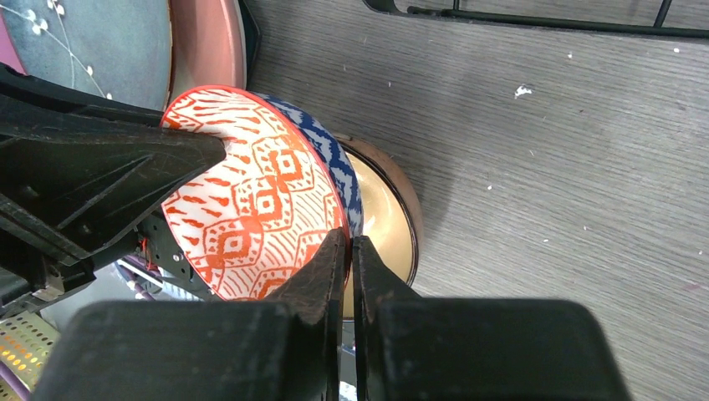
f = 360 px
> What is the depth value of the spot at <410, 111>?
About 241 mm.
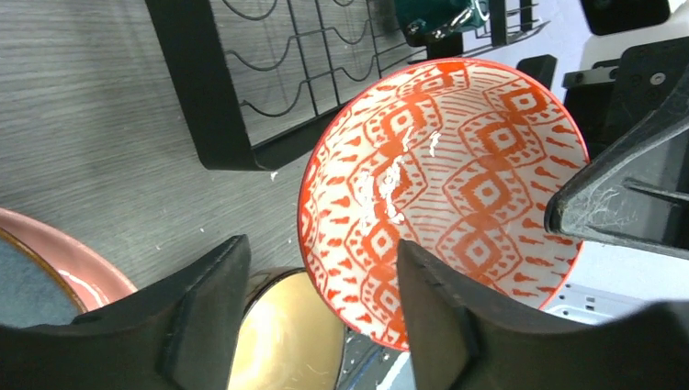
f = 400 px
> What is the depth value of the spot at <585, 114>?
About 238 mm.
